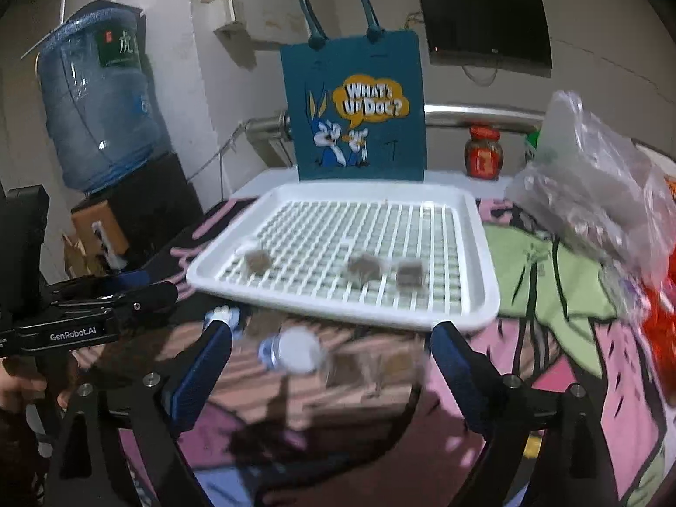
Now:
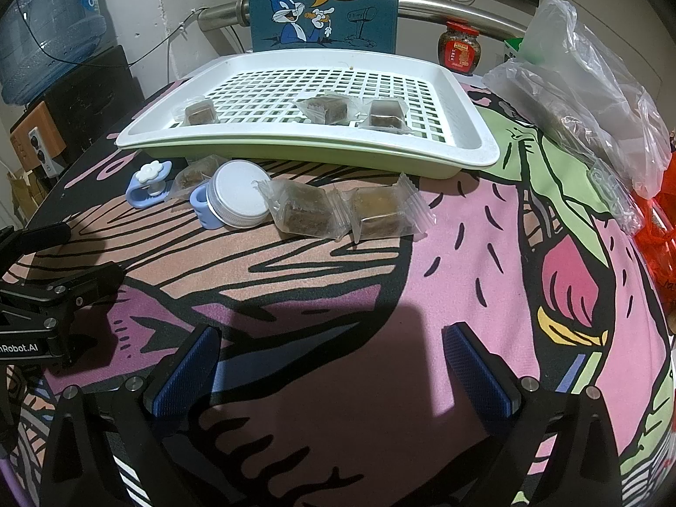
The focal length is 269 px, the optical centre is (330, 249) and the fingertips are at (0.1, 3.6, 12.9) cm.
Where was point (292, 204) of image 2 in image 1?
[334, 370]
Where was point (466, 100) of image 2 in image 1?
[481, 244]
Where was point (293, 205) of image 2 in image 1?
[334, 371]
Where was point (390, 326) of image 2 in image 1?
[396, 449]
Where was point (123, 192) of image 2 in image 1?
[195, 320]
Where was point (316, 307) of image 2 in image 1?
[347, 435]
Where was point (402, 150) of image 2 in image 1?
[419, 327]
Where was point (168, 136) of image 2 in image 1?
[235, 292]
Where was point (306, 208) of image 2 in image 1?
[343, 373]
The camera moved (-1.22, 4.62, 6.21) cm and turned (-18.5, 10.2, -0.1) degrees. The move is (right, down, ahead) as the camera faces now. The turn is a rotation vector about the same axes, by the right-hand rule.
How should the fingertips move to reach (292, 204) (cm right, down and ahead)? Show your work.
Match in image 1: (334, 370)
Lens distortion: too large to triangulate
Estimated depth ≈ 12.7 cm
Right of the camera = (x - centre x) × depth / focal length = (292 - 330) × 12.7 / 269 = -1.8 cm
Down from the camera = (y - centre y) × depth / focal length = (204 - 249) × 12.7 / 269 = -2.1 cm
Offset = (right, down, depth) - fingertips = (-1.8, -2.1, 12.7) - (0.1, 3.6, 12.9) = (-1.9, -5.7, -0.2) cm
Would closing now pinch that exact spot? no
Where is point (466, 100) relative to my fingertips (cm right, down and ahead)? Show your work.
Match in image 1: (481, 244)
Lens distortion: too large to triangulate
Estimated depth ≈ 19.4 cm
Right of the camera ≈ 12.3 cm
Down from the camera ≈ -13.4 cm
Offset = (right, down, depth) - fingertips = (12.3, -13.4, 19.4) - (0.1, 3.6, 12.9) = (12.2, -17.0, 6.5) cm
Would closing now pinch that exact spot? no
